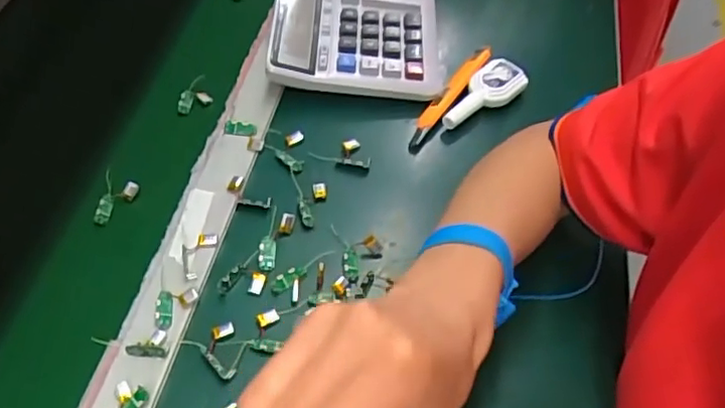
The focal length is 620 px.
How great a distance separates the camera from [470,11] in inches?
27.68

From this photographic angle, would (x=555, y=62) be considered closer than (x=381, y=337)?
No

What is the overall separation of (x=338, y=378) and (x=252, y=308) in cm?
22.9

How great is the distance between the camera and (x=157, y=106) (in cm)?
86.5

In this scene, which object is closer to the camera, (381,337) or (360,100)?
(381,337)

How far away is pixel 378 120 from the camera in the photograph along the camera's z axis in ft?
1.792

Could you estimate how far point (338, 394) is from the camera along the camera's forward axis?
0.217 m

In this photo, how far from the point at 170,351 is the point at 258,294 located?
0.072 m

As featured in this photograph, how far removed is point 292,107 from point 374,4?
0.134 metres

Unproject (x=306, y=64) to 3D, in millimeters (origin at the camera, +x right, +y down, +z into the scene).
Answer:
(-51, -123, 541)

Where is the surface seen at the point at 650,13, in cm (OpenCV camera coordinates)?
(50.3, -33.6, 113.7)

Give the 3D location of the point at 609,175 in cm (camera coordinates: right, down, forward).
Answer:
(14.1, -1.6, 37.1)

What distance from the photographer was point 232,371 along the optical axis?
405 millimetres

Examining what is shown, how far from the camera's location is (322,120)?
53.8 cm

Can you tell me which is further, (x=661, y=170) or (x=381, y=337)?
(x=661, y=170)

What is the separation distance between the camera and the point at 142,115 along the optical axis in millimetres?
862

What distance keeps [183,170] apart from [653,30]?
865 mm

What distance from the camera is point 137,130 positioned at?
2.852 ft

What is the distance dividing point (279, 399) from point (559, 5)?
614mm

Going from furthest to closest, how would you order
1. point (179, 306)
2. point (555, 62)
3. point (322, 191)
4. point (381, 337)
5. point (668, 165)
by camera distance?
point (555, 62) > point (322, 191) > point (179, 306) > point (668, 165) > point (381, 337)

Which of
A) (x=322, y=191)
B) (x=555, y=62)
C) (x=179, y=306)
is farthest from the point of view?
(x=555, y=62)

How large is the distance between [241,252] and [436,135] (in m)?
0.194

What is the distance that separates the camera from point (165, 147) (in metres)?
0.898
